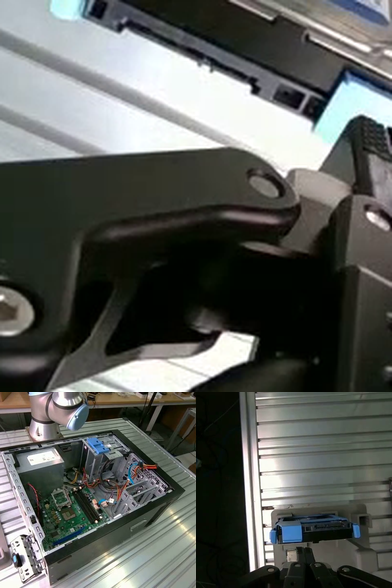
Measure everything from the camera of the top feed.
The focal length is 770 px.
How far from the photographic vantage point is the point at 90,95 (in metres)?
0.398

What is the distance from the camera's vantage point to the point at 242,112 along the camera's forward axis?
387mm

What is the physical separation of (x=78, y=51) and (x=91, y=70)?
0.011 meters

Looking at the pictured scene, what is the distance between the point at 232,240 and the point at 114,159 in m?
0.020

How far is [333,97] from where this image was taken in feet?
0.659

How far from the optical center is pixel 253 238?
11.1 cm

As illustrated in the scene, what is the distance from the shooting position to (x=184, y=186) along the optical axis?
4.17 inches

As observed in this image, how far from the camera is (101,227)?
92 millimetres

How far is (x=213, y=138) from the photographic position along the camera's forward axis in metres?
0.397

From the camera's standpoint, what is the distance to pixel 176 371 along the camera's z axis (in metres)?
0.491

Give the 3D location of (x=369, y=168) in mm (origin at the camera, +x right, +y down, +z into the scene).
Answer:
(33, -5, 144)

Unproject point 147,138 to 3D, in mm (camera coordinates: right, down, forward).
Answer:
(-23, -30, 404)

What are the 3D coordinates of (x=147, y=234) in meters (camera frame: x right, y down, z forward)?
(-0.006, 0.005, 0.097)

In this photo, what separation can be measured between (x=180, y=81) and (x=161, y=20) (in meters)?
0.180

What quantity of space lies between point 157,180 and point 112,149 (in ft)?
1.017

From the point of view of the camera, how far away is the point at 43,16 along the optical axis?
14.97 inches
